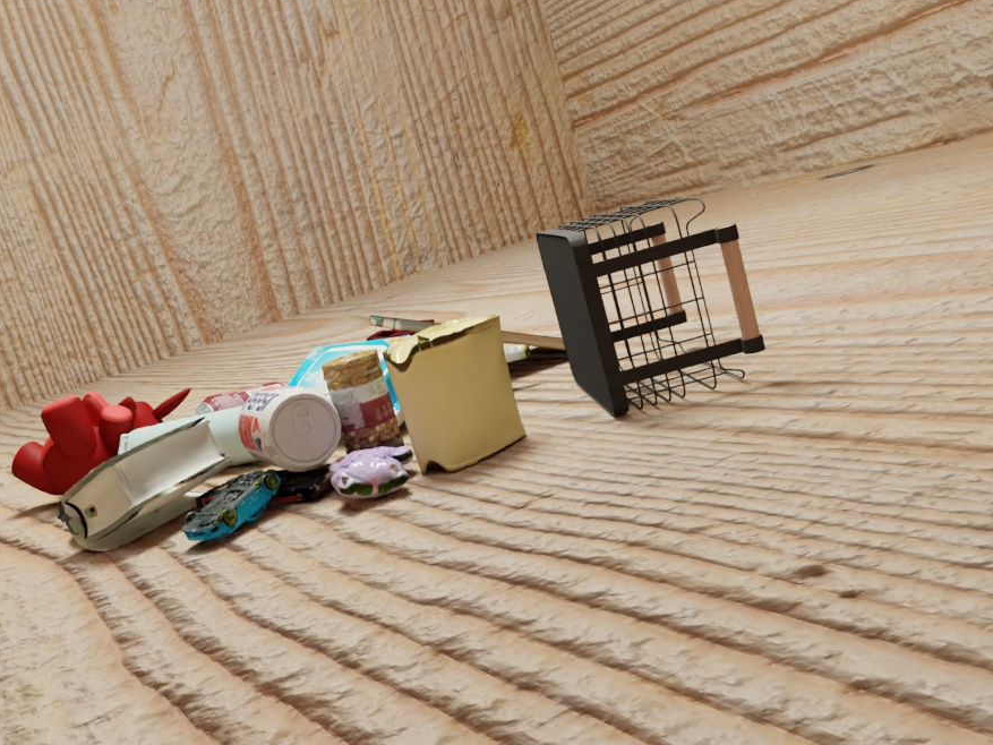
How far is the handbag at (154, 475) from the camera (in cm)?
102.7
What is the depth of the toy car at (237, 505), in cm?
90.5
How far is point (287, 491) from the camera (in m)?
0.974
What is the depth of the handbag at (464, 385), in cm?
91.4
